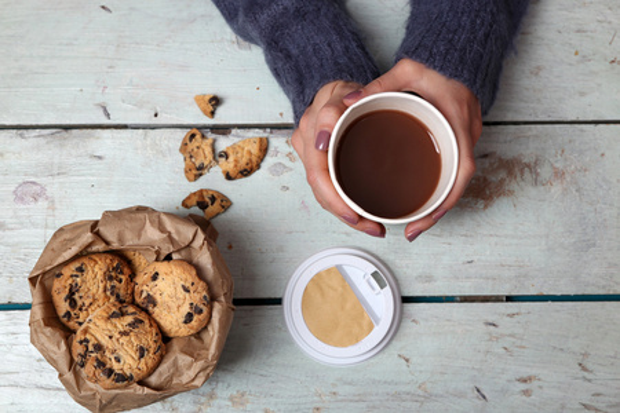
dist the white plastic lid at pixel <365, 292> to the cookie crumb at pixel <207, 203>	15 centimeters
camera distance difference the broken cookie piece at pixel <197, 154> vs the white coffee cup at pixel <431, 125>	12 centimeters
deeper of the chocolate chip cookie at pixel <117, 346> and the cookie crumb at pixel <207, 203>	the cookie crumb
